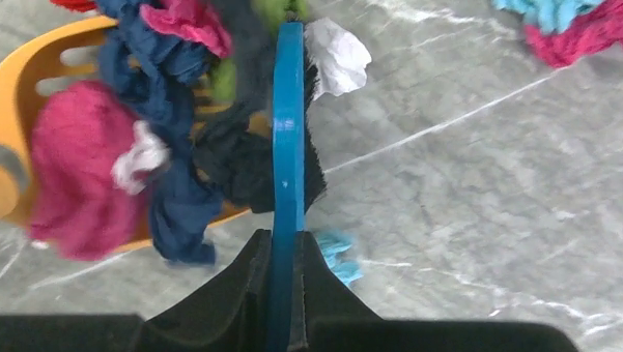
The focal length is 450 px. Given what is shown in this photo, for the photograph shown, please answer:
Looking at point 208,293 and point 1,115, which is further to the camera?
point 1,115

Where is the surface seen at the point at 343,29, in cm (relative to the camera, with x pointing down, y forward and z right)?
(-6.8, 21.0, 1.5)

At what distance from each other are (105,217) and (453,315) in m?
0.24

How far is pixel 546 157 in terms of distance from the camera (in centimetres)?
25.9

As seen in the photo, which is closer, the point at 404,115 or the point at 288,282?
the point at 288,282

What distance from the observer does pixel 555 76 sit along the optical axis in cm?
23.6

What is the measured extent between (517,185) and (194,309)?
0.23 metres

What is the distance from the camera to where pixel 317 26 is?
195mm

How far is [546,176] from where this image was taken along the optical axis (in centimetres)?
26.6

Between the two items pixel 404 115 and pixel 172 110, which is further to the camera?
pixel 404 115

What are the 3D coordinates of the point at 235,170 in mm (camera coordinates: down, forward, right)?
(-2, 179, -30)

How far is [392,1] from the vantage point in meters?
0.21

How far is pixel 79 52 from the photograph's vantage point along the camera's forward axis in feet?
0.56

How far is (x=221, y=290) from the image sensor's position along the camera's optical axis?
93 millimetres

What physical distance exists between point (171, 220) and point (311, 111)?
0.09 m

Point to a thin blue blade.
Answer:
(287, 124)

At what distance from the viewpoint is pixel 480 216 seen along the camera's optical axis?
0.27 meters

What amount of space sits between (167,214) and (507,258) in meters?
0.22
